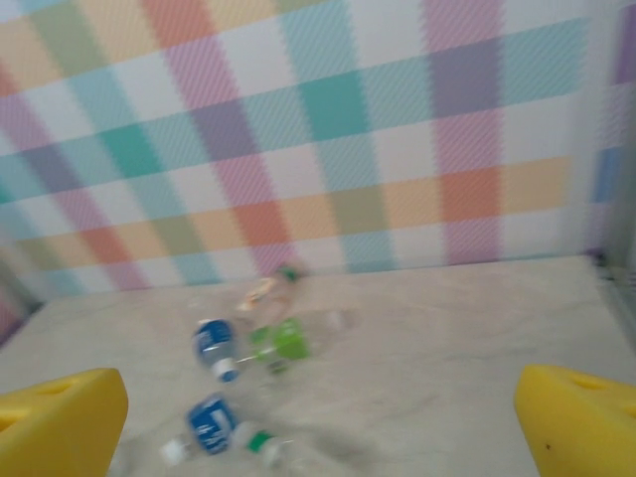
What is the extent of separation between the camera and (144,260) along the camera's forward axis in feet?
2.623

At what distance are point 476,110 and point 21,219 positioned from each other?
0.860m

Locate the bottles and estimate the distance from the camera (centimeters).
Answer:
(279, 342), 55.3 centimeters

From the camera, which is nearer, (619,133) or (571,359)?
(571,359)

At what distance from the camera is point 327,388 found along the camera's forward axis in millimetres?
538

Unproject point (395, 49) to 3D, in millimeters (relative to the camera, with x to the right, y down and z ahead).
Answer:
(104, -242, 493)

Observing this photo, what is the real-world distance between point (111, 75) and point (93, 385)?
0.614m

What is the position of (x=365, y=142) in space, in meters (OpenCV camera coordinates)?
(0.076, -0.143, 0.575)

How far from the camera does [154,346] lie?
0.694 m

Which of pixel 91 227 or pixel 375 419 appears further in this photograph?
pixel 91 227

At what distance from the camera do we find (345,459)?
45.5 cm

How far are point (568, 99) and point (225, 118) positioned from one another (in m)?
0.470

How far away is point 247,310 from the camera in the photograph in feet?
2.029

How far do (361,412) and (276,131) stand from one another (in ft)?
1.344

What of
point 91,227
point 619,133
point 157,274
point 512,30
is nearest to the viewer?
point 512,30

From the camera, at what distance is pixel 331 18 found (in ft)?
1.585

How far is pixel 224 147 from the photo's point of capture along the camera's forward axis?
61.5 centimetres

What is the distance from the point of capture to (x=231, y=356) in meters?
0.585
